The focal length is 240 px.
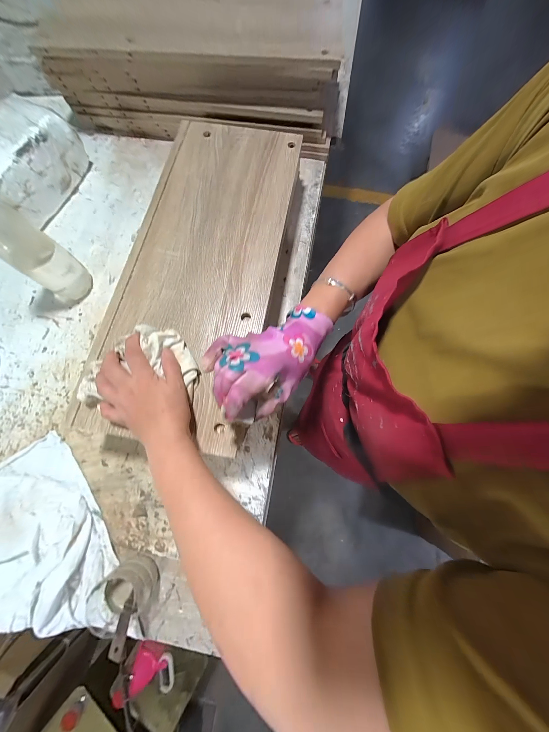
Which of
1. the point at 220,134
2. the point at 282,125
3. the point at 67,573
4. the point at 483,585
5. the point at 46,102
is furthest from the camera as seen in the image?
the point at 46,102

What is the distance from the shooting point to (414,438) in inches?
6.83

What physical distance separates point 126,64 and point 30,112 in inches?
8.34

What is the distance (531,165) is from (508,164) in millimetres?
28

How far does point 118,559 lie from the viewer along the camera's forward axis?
1.156ft

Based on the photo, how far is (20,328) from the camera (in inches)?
17.80

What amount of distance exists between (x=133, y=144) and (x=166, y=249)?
448mm

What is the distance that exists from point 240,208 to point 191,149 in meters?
0.166

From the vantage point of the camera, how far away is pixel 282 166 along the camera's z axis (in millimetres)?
423

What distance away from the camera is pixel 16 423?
1.326 feet

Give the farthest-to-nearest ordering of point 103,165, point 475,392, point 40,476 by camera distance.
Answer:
1. point 103,165
2. point 40,476
3. point 475,392

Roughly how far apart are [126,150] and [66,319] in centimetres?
45.7

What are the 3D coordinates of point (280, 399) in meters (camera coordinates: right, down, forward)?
(0.006, 0.037, 0.257)

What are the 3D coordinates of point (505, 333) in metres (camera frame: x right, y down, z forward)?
(0.145, -0.021, 0.149)

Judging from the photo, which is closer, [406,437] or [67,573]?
[406,437]

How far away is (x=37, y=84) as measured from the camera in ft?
2.007

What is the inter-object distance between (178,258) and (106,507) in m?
0.406

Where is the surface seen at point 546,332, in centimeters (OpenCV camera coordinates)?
(15.5, -1.9, 13.4)

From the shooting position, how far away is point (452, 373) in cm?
16.6

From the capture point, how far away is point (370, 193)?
5.543ft

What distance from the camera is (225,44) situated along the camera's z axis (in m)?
0.459

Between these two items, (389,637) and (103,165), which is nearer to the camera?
(389,637)

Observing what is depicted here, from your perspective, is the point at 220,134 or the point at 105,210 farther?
the point at 105,210
